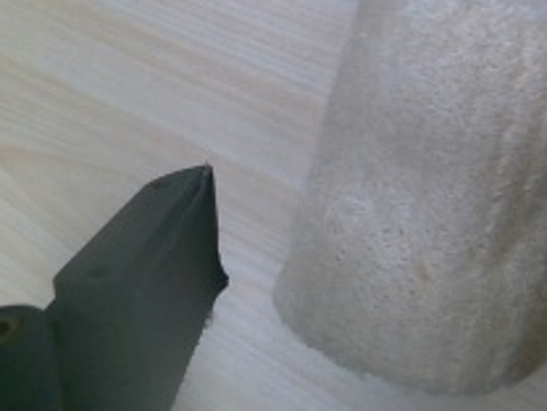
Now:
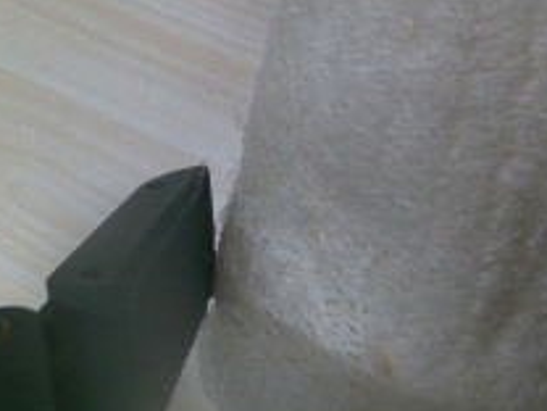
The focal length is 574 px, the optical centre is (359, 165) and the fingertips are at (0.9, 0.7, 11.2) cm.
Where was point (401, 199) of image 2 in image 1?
[437, 152]
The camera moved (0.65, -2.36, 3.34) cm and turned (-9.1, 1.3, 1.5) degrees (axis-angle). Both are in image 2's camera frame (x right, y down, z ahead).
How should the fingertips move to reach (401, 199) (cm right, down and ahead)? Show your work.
In image 1: (437, 152)
Lens distortion: small
With the camera's turn undone = (437, 152) rotated by (9.1, -1.3, -1.5) degrees = (423, 58)
Shift in y = 58 - 199 = -141 px
Pixels from centre = 58 - 165 = -107 px
Depth = (focal length × move down - pixels from centre × move ahead) / shift = (574 × (-2.36) - (-107) × 3.34) / (-141) = (-1354.64 - (-357.38)) / (-141) = -997.26 / (-141) = 7.1 cm
Right of the camera = (x - centre x) × depth / focal length = (401 - 359) × 7.1 / 574 = 0.5 cm
Down from the camera = (y - centre y) × depth / focal length = (199 - 165) × 7.1 / 574 = 0.4 cm
From the fingertips = (right, down, depth) - fingertips = (0.5, 0.4, 7.1) - (0.9, 0.7, 11.2) = (-0.4, -0.3, -4.1) cm
Between the fingers? maybe
